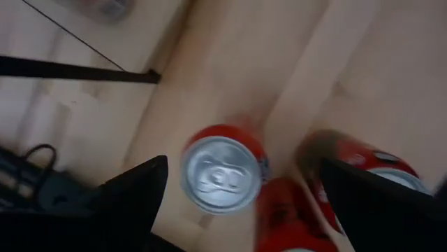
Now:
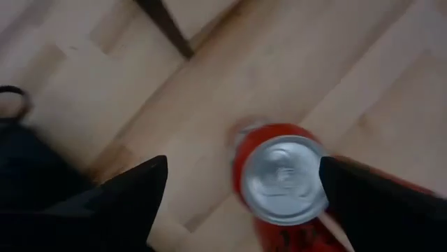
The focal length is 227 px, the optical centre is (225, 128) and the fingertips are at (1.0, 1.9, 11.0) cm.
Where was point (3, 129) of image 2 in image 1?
[43, 177]
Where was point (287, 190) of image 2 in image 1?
[220, 186]
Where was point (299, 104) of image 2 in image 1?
[271, 87]
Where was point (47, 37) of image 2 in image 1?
[54, 100]
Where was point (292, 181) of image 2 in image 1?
[224, 176]
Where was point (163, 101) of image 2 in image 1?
[150, 123]
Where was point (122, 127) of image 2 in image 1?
[126, 151]
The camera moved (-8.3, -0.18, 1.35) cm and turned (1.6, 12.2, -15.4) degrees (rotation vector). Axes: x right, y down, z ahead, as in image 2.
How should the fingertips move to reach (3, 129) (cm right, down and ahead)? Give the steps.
Match in image 1: (43, 177)
Lens distortion: small
With the camera's turn undone = (43, 177) rotated by (-1.6, -12.2, 15.4) degrees = (-65, 126)
Disparity in x = -65 - 3 = -68 px
Pixels from centre = -65 - 225 = -290 px
Depth = (focal length · move right - pixels from centre · move ahead) / disparity = (227 · (-8.3) - (-290) · 1.35) / (-68) = (-1884.1 - (-391.5)) / (-68) = -1492.6 / (-68) = 21.9 cm
Right of the camera ≈ -21.7 cm
Down from the camera ≈ 0.1 cm
From the fingertips = (right, down, depth) - fingertips = (-21.7, 0.1, 21.9) - (1.0, 1.9, 11.0) = (-22.7, -1.8, 10.9) cm
Between the fingers? no
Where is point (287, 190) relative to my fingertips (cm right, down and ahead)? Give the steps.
Match in image 1: (220, 186)
Lens distortion: small
With the camera's turn undone = (220, 186) rotated by (-1.6, -12.2, 15.4) degrees = (154, 185)
Disparity in x = 154 - 287 = -133 px
Pixels from centre = 154 - 225 = -71 px
Depth = (focal length · move right - pixels from centre · move ahead) / disparity = (227 · (-8.3) - (-71) · 1.35) / (-133) = (-1884.1 - (-95.85)) / (-133) = -1788.25 / (-133) = 13.4 cm
Right of the camera = (x - centre x) · depth / focal length = (287 - 225) · 13.4 / 227 = 3.7 cm
Down from the camera = (y - centre y) · depth / focal length = (190 - 128) · 13.4 / 227 = 3.7 cm
From the fingertips = (right, down, depth) - fingertips = (3.7, 3.7, 13.4) - (1.0, 1.9, 11.0) = (2.7, 1.8, 2.4) cm
Between the fingers? no
